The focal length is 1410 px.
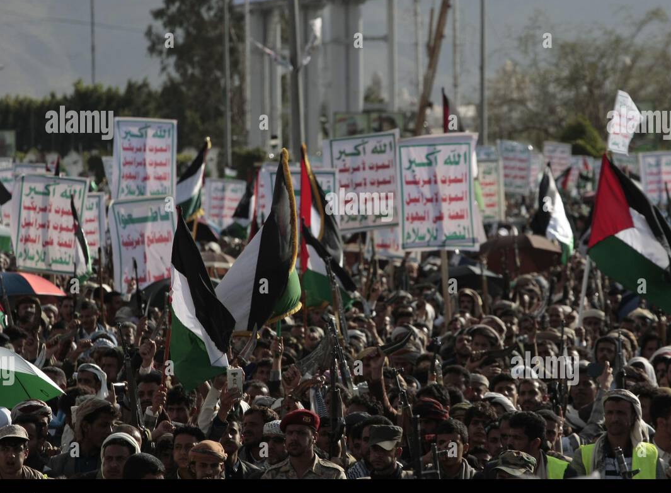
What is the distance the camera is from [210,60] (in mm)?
69035

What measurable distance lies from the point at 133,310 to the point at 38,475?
21.4 feet

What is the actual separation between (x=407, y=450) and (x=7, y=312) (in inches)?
221

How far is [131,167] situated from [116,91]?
182 ft

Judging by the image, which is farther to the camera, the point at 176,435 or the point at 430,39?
the point at 430,39

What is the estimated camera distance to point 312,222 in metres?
12.5

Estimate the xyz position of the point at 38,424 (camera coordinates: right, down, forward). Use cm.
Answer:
(-148, 89, 710)

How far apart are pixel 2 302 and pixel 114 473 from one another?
6976 millimetres

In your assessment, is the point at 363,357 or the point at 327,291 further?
the point at 327,291

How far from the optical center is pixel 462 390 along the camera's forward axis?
869cm

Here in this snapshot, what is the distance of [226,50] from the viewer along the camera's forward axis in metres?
46.6

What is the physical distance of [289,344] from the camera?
33.3 ft

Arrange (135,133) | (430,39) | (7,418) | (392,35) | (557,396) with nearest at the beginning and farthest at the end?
(7,418) < (557,396) < (135,133) < (430,39) < (392,35)

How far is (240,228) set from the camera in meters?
20.1

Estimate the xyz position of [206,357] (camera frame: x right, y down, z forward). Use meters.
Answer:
(-0.71, 0.61, 7.77)

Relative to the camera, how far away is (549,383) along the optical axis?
368 inches

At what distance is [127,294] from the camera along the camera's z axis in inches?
539

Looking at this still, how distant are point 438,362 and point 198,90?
61.0 metres

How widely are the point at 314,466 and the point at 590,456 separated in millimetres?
1326

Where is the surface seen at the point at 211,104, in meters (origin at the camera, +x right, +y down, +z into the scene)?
(-6.09, -6.96, 69.49)

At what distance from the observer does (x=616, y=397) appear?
21.9ft

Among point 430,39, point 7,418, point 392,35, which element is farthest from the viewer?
point 392,35

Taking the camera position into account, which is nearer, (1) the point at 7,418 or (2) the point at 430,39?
(1) the point at 7,418
